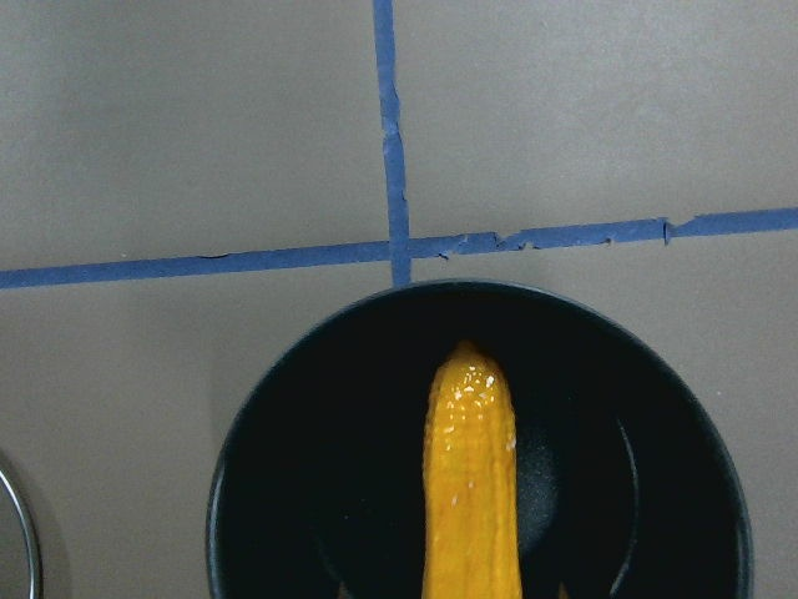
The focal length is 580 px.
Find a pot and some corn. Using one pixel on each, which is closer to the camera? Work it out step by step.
Pot: at (312, 501), depth: about 27.0 cm
Corn: at (470, 487), depth: about 22.0 cm
Comparison: 22.0 < 27.0
Closer: corn
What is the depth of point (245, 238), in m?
0.298
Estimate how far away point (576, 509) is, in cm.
26.3
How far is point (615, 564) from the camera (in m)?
0.258
